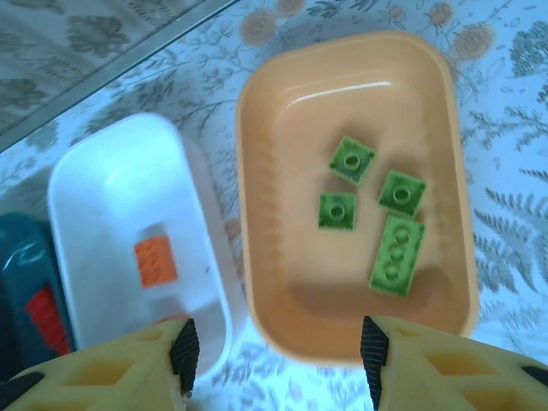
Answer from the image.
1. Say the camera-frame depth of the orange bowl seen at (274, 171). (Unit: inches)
12.8
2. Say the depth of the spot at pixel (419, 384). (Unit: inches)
2.4
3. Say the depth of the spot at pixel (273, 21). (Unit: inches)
13.5
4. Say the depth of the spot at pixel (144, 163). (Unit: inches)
14.6
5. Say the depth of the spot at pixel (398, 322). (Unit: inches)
3.3
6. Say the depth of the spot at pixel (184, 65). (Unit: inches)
14.6
